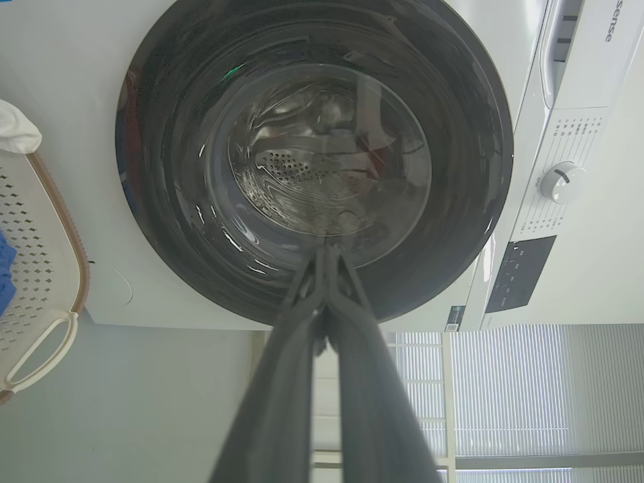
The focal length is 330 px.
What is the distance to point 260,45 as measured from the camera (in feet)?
1.154

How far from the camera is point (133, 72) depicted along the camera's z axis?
36.1 centimetres

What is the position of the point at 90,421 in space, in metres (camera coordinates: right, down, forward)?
(-0.474, 0.370, 0.690)

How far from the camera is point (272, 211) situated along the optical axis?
52.4 centimetres

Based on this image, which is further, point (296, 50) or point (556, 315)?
point (556, 315)

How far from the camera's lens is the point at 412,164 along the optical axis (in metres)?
0.443

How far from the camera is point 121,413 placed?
30.97 inches

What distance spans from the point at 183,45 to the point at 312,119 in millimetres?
170

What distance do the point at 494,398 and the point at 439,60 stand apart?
1.912 meters

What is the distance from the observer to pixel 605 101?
1.249ft

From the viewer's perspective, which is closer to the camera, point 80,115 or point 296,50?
point 296,50

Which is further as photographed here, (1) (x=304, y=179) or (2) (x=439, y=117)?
(1) (x=304, y=179)

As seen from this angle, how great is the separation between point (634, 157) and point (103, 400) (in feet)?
3.512

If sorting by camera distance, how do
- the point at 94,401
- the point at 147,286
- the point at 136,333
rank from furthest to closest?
the point at 136,333, the point at 94,401, the point at 147,286

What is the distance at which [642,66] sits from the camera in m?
0.357

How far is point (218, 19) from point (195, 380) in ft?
3.658

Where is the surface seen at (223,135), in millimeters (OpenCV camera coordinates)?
(-132, -142, 443)

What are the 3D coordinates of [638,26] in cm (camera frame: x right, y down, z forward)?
(36.3, -24.7, 33.1)

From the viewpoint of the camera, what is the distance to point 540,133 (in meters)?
0.399

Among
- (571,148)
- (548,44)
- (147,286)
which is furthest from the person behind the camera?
(147,286)

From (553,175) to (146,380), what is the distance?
3.287ft

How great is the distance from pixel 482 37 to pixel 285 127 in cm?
26.0

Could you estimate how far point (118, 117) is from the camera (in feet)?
1.269
